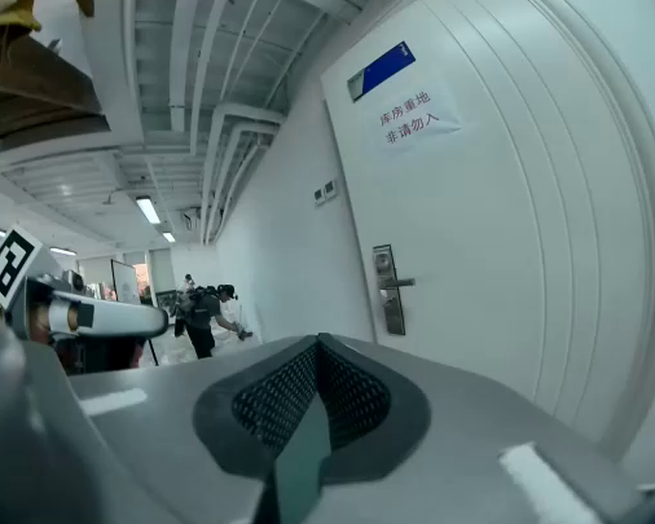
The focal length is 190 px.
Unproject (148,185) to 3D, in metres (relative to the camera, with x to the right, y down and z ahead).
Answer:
(-2.499, -1.013, 1.995)

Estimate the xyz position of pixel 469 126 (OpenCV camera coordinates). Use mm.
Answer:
(398, -365, 398)

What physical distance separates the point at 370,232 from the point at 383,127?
1.254 ft

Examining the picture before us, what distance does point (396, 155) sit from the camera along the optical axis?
57.4 cm

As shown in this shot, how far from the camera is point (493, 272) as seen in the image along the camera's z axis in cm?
44.2

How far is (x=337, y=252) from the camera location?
1039 mm

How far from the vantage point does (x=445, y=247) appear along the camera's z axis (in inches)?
20.83

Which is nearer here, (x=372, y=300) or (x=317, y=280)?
(x=372, y=300)

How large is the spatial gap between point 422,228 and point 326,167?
650mm

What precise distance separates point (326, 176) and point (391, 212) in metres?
0.515

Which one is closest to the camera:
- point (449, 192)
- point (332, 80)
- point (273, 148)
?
point (449, 192)

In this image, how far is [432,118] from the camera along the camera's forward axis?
460 mm

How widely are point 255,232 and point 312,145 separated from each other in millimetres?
1352

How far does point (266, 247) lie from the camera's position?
6.273 feet

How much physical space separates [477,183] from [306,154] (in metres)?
0.983

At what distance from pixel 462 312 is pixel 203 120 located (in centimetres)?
220.9

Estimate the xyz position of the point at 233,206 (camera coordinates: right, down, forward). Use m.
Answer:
(-1.481, -0.863, 2.810)

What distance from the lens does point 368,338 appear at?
955mm

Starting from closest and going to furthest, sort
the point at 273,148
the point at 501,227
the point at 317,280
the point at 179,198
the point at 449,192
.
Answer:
1. the point at 501,227
2. the point at 449,192
3. the point at 317,280
4. the point at 273,148
5. the point at 179,198

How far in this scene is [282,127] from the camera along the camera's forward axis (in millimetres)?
1279

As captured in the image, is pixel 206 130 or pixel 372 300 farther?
pixel 206 130

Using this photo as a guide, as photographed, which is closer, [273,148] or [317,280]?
[317,280]

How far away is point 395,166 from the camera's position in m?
0.587
